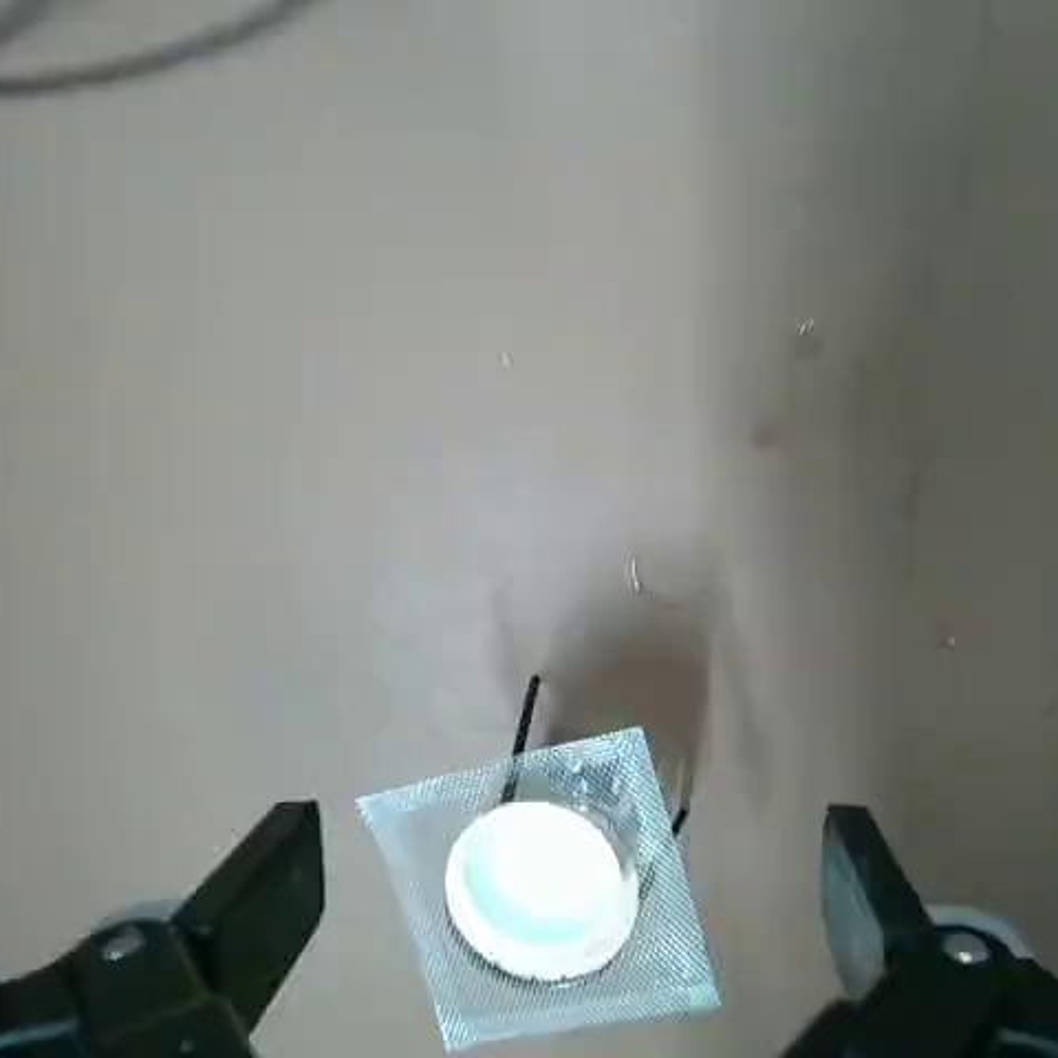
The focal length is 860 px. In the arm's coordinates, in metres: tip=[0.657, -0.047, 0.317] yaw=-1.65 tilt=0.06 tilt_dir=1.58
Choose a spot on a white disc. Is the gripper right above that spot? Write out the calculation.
White disc: pixel (543, 898)
Going straight down, the gripper lands at: (654, 556)
Error right in the image ≈ -0.041 m
Error up in the image ≈ -0.123 m
Image right, in the arm's axes = (cos(yaw), sin(yaw)) = (cos(-1.65), sin(-1.65)) = (-0.079, -0.997)
Image up, in the arm's axes = (-sin(yaw), cos(yaw)) = (0.997, -0.079)
Move = error right × image right + error up × image up = -0.041 × (-0.079, -0.997) + (-0.123) × (0.997, -0.079) = (-0.119, 0.051) m
Target = tip + move = (0.657, -0.047) + (-0.119, 0.051) = (0.538, 0.004) m
Distance to move = √((-0.119)² + 0.051²) = 0.129 m
Lined up (within 0.02 m)? 0.129 ≥ 0.02, so no
